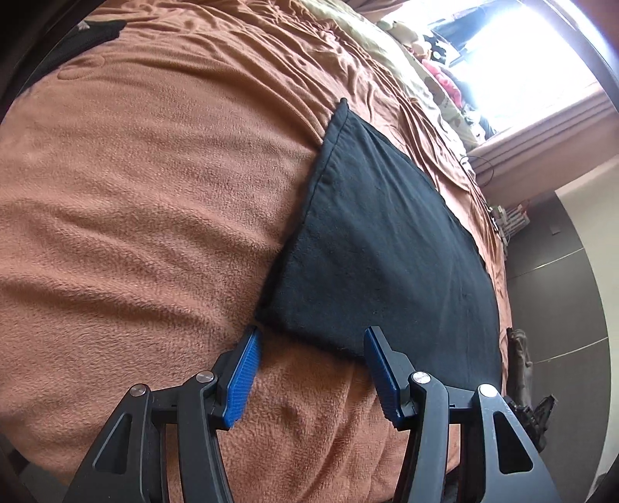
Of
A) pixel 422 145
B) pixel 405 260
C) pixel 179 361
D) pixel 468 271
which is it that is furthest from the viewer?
pixel 422 145

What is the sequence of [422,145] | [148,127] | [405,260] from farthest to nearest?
1. [422,145]
2. [405,260]
3. [148,127]

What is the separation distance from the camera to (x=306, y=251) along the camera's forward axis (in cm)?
14.8

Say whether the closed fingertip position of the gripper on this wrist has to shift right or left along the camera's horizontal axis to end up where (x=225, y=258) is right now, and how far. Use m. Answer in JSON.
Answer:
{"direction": "left", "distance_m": 0.046}

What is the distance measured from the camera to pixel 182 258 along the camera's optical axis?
4.24 inches

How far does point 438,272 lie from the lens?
26.9 cm

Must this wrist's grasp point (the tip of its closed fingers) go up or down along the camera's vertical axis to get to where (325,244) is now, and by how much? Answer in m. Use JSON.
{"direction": "up", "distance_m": 0.051}

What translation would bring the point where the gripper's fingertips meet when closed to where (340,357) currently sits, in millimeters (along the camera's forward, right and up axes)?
(13, 18, -22)

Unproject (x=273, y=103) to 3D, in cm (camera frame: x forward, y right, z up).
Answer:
(19.2, -3.8, 16.1)

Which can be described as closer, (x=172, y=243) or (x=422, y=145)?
(x=172, y=243)

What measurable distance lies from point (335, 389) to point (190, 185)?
0.499 feet

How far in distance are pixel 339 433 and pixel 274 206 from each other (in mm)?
156

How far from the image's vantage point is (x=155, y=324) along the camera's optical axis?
3.53 inches

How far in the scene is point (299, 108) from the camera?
22.0 centimetres

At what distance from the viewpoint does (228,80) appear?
16.8 cm

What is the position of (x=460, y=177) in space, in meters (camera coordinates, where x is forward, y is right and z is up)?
(0.627, 0.481, 0.294)

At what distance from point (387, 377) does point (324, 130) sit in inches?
9.74

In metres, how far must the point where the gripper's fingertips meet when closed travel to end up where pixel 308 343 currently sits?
0.008

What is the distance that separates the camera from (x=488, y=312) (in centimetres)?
39.8

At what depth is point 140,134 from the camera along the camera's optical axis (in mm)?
109

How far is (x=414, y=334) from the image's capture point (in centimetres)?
19.7

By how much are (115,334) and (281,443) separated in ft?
0.325

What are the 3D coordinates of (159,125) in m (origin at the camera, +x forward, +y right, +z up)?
(0.120, -0.107, 0.100)

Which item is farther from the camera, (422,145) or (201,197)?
(422,145)

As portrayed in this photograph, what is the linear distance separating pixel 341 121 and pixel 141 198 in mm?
260

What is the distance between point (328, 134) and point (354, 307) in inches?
7.43

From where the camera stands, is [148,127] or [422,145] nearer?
[148,127]
